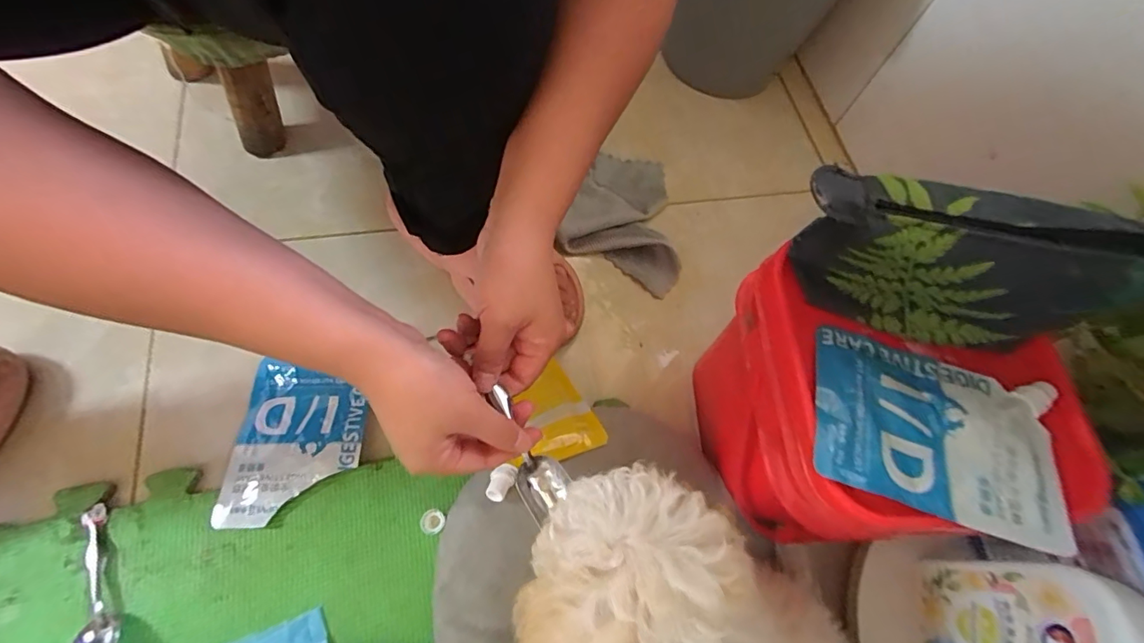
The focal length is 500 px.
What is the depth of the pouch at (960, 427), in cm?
31.4
